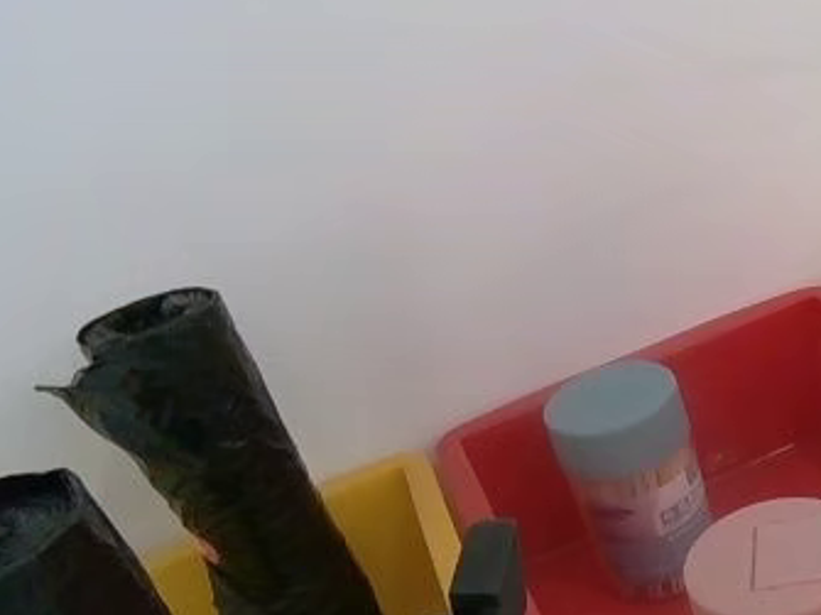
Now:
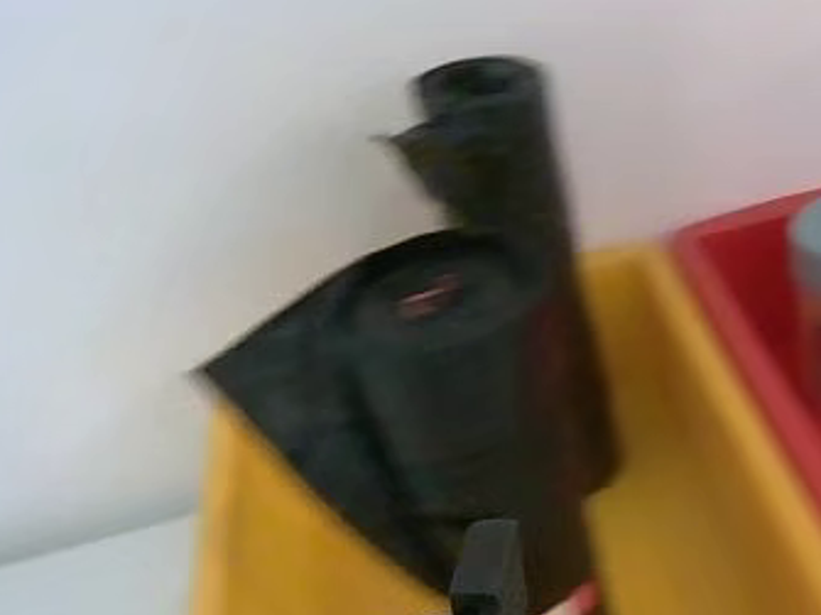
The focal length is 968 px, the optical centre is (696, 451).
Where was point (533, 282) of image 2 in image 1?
[70, 521]
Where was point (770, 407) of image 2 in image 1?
hidden
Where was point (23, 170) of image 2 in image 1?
out of view
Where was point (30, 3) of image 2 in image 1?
out of view
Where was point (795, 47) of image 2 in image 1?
[525, 235]
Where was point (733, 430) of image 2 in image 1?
out of view
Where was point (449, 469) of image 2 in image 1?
out of view
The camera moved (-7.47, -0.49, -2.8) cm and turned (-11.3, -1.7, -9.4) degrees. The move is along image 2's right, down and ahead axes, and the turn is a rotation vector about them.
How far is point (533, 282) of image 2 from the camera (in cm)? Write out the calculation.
Match in image 1: (70, 521)
Lens distortion: too large to triangulate
Estimated depth ≈ 20.8 cm
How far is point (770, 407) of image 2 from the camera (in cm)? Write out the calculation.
Match in image 1: hidden, so can't triangulate
Estimated depth ≈ 32.3 cm
